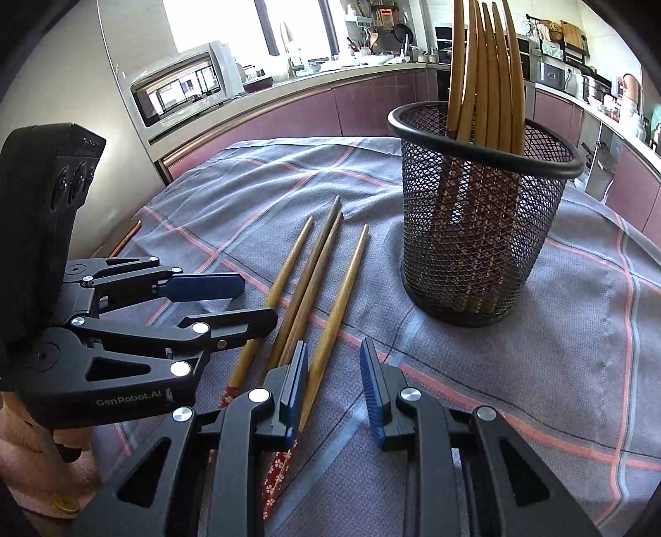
Q: Need depth of the spot at [445, 187] from the camera. In cm, please.
A: 8.2 cm
Q: Is the spot at [288, 88] at a shallower depth than the spot at [479, 333]? (yes/no)
A: no
Q: whether the spot at [374, 200] is farther from the viewer than the spot at [268, 175]
(yes/no)
A: no
